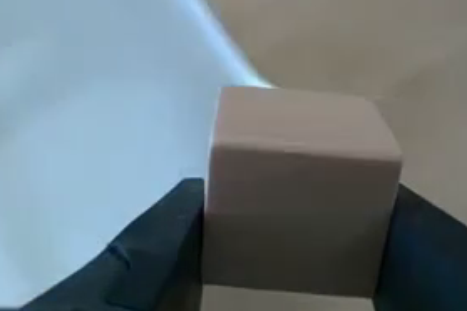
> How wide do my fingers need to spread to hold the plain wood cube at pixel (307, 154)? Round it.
~3 cm.
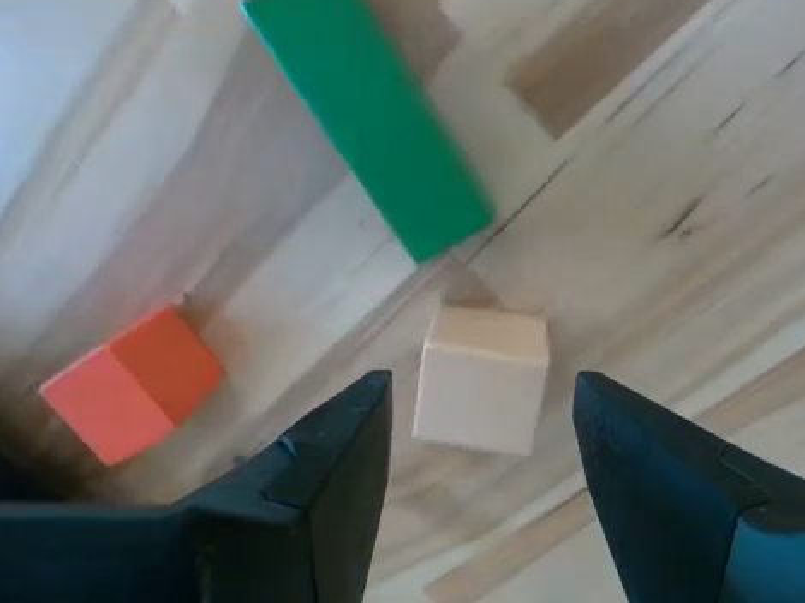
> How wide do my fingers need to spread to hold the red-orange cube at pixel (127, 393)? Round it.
~3 cm.
